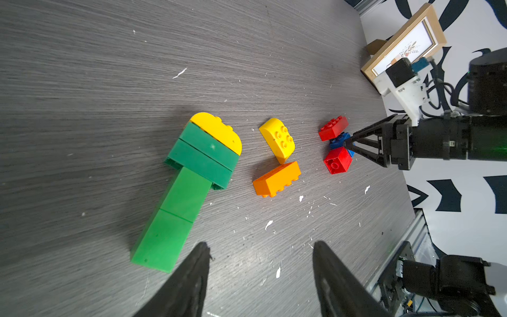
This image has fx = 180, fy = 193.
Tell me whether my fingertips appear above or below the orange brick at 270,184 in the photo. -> below
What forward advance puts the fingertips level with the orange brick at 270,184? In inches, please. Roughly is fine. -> 5 in
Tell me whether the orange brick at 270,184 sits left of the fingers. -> no
